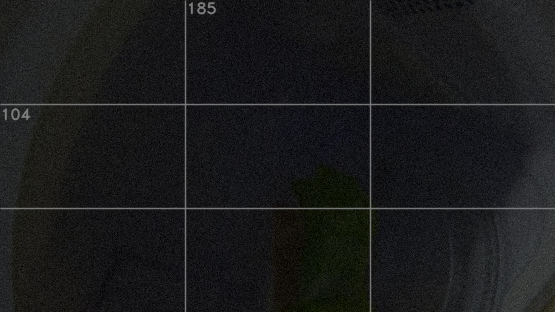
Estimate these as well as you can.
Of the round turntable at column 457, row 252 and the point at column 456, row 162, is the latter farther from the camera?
Yes.
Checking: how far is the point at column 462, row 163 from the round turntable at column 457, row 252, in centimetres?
6.0 centimetres.
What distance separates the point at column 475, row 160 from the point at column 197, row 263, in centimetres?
26.0 centimetres.
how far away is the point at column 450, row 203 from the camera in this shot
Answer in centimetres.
15.9 centimetres.
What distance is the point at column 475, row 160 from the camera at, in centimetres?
15.7 centimetres.
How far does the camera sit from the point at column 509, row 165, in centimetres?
13.6 centimetres.
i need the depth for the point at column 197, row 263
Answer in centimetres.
28.7 centimetres.
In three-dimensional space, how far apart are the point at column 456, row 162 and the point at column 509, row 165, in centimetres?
3.6 centimetres.
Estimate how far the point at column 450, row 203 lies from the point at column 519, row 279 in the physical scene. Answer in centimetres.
6.6 centimetres.
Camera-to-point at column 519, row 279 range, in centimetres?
10.1 centimetres.
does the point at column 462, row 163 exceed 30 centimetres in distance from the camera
No.
